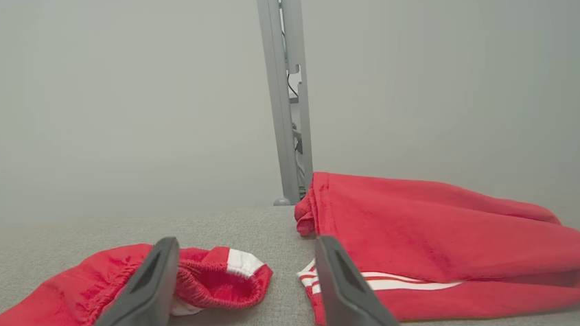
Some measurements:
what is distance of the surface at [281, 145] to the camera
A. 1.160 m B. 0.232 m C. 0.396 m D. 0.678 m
D.

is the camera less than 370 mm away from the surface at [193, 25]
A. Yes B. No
B.

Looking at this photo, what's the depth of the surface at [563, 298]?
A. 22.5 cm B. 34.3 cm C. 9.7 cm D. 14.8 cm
A.

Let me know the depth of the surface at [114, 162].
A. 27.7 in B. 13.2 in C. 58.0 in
A.

